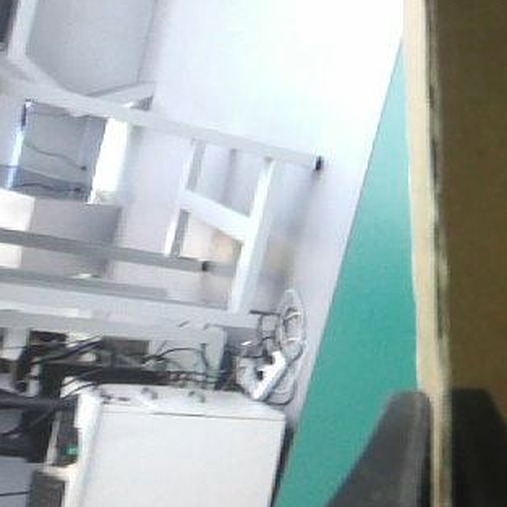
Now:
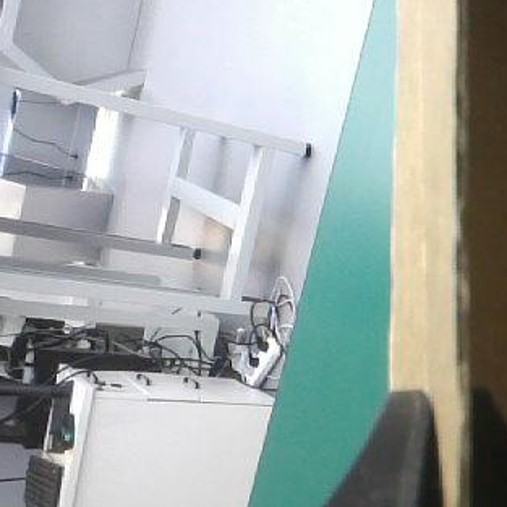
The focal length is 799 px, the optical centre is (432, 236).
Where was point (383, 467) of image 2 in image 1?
on the gripper
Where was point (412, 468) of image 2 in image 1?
on the gripper
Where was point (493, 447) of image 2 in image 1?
on the gripper
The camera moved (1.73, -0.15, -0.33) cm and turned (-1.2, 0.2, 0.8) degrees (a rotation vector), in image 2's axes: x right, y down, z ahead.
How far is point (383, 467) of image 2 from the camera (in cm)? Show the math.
Match in image 1: it moves with the camera, so can't triangulate
Depth by eye ~ 9.2 cm
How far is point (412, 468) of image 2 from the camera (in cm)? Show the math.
Match in image 1: it moves with the camera, so can't triangulate
Depth by eye ~ 9.2 cm
